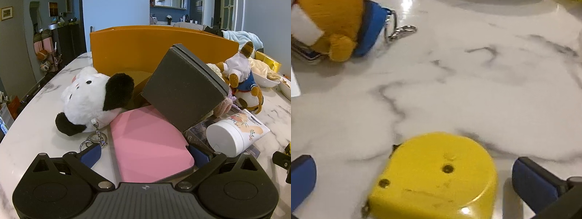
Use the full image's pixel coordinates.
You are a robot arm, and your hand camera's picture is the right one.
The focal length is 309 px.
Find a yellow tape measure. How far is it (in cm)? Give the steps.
Pixel: (437, 188)
Opposite edges: (382, 172), (496, 197)
Apparent size = √((496 − 382)² + (197 − 172)²) = 117 px
Real size ≈ 5.0 cm
Depth = focal length × real size / apparent size = 309 × 5.0 / 117 = 13.2 cm
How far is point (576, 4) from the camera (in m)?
0.332
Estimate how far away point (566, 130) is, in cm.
17.4
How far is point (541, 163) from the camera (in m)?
0.155
